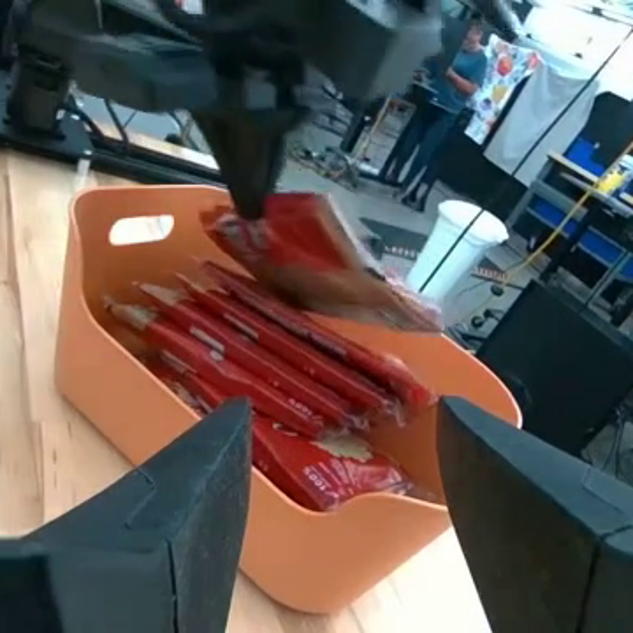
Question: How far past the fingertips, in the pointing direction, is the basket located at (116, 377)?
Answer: 17.9 cm

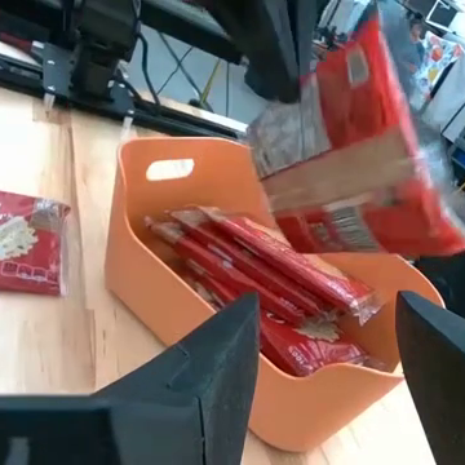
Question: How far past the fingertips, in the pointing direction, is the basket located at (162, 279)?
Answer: 17.1 cm

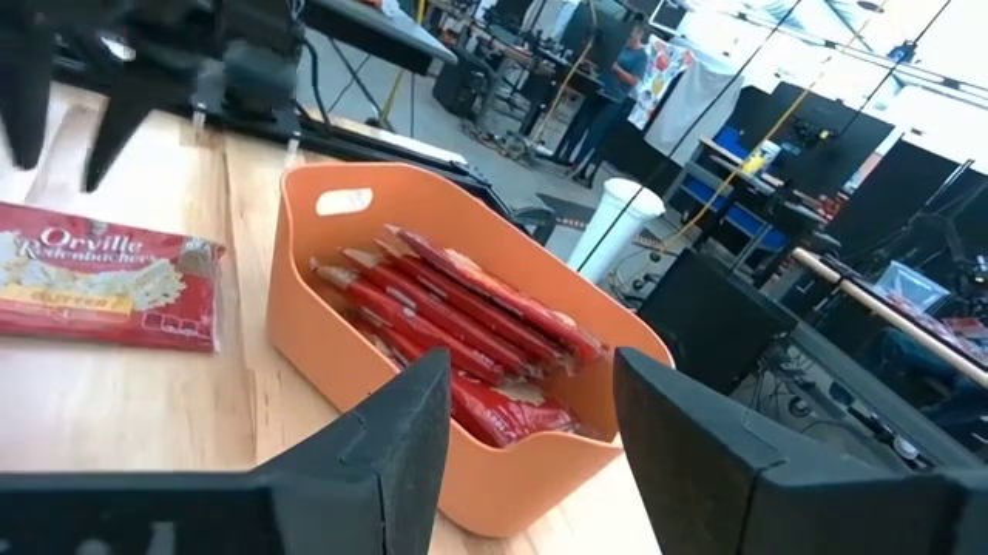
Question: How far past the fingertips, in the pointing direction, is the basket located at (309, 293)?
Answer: 17.9 cm

